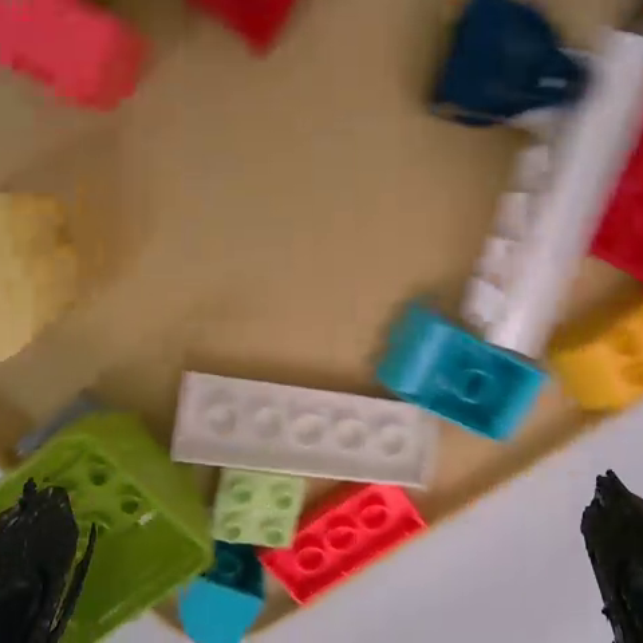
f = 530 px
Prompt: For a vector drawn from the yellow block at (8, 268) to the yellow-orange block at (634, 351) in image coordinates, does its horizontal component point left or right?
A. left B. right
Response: B

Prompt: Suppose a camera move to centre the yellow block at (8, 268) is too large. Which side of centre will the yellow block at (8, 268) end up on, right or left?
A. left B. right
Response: B

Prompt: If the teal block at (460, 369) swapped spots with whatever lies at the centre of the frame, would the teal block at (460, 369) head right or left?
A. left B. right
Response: A

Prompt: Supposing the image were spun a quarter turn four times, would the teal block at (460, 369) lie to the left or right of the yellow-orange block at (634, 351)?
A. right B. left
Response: B

